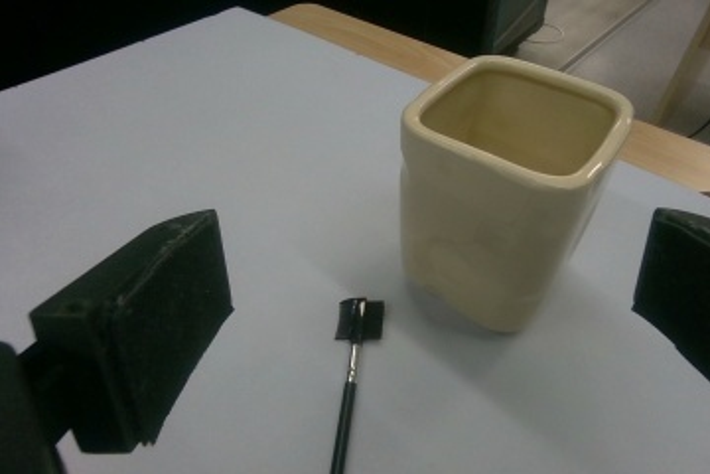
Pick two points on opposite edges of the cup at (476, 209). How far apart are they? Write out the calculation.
Actual span ≈ 12.4 cm
Edge pixels: (438, 298), (539, 68)
Span in pixels = √((539 - 438)² + (298 - 68)²) = 251 px
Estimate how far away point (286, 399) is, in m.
0.205
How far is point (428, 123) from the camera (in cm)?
19.1
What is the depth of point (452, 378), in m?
0.213
